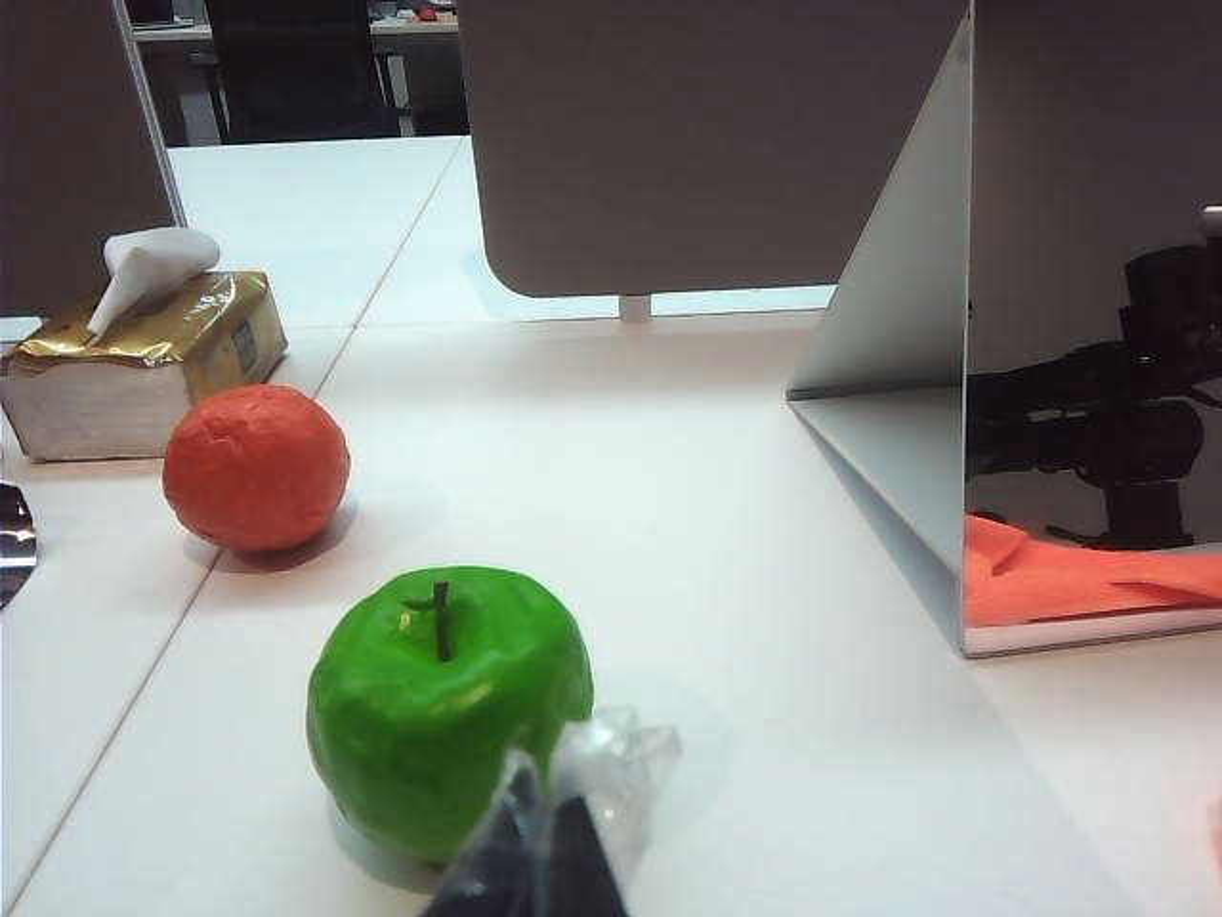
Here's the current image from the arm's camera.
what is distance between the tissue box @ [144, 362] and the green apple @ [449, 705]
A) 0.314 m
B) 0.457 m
A
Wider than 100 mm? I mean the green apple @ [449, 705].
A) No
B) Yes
A
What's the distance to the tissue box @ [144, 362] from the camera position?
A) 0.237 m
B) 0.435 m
B
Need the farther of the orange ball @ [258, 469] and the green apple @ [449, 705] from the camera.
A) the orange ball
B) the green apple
A
